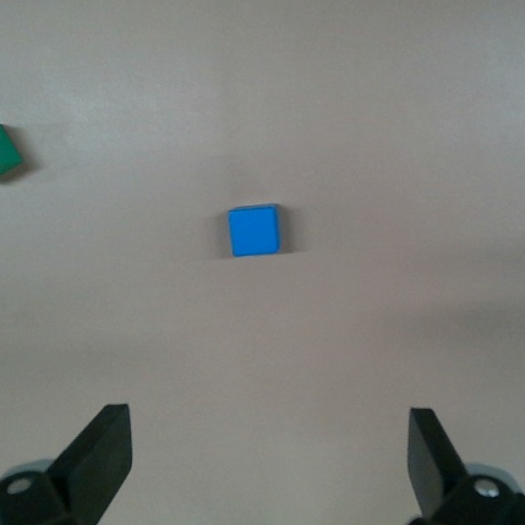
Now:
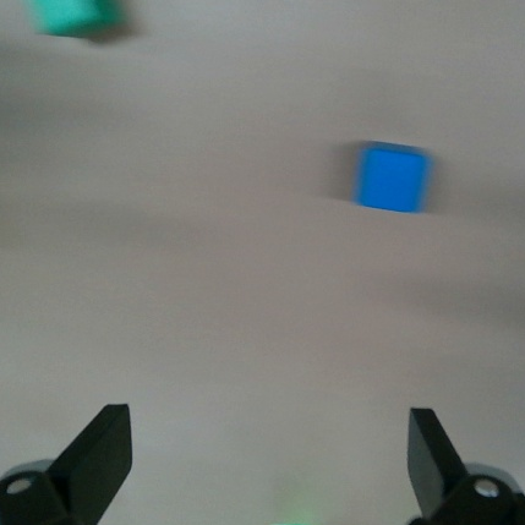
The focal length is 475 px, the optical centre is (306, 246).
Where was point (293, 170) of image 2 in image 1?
[181, 244]
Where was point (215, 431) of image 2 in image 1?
[172, 499]
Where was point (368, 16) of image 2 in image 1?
[208, 119]
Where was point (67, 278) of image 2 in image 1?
[9, 386]
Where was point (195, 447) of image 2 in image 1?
[156, 522]
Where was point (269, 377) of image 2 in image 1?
[207, 430]
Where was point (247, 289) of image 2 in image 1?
[169, 353]
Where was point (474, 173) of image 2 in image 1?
[319, 212]
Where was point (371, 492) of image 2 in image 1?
[326, 518]
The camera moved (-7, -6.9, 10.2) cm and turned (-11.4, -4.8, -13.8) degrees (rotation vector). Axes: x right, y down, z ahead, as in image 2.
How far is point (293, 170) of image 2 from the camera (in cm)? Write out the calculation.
Match in image 1: (181, 244)
Lens distortion: small
Corrected for the turn = (181, 244) rotated by (11.4, 4.8, 13.8) degrees = (235, 124)
Parallax in x = 235 - 293 = -58 px
Pixels from centre = 235 - 306 = -71 px
Depth = (focal length * move right - pixels from centre * move ahead) / parallax = (475 * (-7) - (-71) * 10.2) / (-58) = (-3325 - (-724.2)) / (-58) = -2600.8 / (-58) = 44.8 cm
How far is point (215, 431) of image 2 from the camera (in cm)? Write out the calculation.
Match in image 1: (172, 499)
Lens distortion: small
Corrected for the turn = (172, 499) rotated by (11.4, 4.8, 13.8) degrees = (182, 355)
Parallax in y = 355 - 431 = -76 px
Pixels from centre = 355 - 246 = 109 px
Depth = (focal length * move down - pixels from centre * move ahead) / parallax = (475 * (-6.9) - 109 * 10.2) / (-76) = (-3277.5 - 1111.8) / (-76) = -4389.3 / (-76) = 57.8 cm
